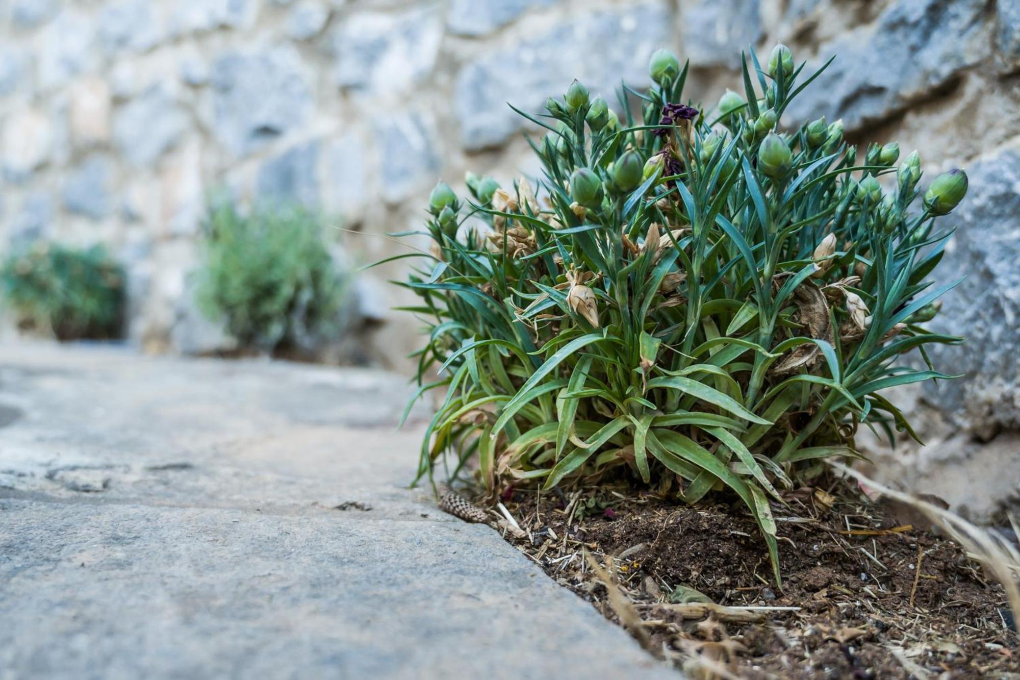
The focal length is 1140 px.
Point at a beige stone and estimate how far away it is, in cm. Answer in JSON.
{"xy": [90, 111], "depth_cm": 265.2}
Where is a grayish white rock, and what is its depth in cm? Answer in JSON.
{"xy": [259, 97], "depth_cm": 230.8}
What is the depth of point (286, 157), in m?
2.29
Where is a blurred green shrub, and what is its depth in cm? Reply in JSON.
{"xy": [270, 279], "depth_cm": 216.5}
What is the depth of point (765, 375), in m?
1.13
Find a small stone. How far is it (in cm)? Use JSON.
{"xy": [386, 49], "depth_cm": 213.0}
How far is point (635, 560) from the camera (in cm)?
109.3
